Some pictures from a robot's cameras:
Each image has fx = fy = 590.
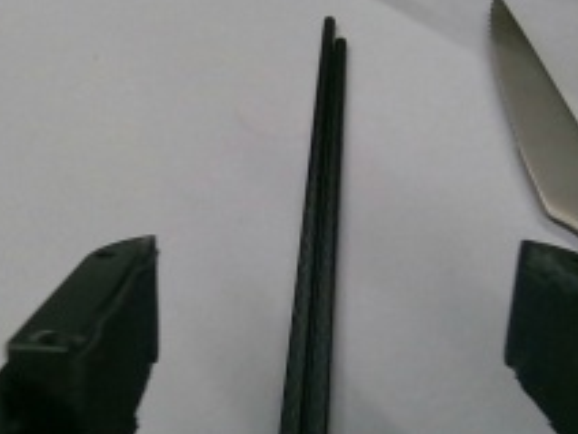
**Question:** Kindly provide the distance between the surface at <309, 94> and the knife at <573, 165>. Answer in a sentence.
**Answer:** Measured in 3D, the distance from the surface at <309, 94> to the knife at <573, 165> is 8.7 cm.

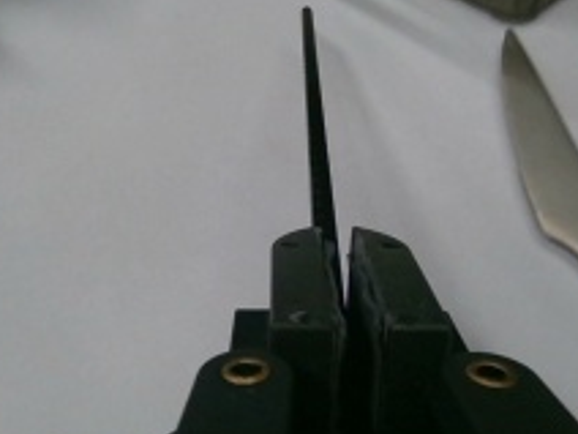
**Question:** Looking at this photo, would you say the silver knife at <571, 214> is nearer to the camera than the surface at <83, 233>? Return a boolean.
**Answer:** true

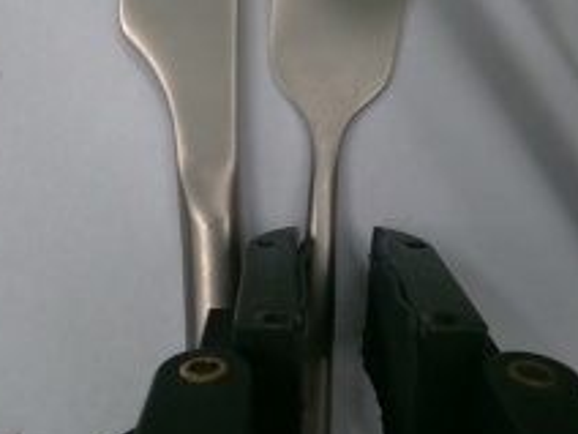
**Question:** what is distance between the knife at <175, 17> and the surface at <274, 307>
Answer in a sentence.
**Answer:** The actual distance between the knife at <175, 17> and the surface at <274, 307> is close to 5.9 cm.

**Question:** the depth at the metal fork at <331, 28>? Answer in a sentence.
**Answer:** From the lens, the metal fork at <331, 28> is about 10.6 cm away.

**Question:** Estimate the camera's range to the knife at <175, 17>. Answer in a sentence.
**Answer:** From where the picture was taken, the knife at <175, 17> is about 10.4 cm away.

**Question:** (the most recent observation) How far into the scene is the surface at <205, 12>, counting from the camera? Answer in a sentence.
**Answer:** From where the picture was taken, the surface at <205, 12> is about 10.4 cm away.

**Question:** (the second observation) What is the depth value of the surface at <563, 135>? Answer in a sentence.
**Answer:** The surface at <563, 135> lies at roughly 20.1 cm from the camera.

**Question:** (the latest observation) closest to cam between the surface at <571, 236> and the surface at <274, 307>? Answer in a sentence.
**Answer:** For the surface at <571, 236> versus the surface at <274, 307>, closer to the camera is the surface at <274, 307>.

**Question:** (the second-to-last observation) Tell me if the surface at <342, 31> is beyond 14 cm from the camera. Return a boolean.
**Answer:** true

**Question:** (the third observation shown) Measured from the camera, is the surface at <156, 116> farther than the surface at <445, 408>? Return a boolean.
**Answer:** true

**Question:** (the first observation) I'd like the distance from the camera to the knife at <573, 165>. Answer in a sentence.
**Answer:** The depth of the knife at <573, 165> is 17.4 cm.

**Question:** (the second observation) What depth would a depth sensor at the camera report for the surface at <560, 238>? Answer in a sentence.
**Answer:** In camera coordinates, the surface at <560, 238> has a depth of 17.9 cm.

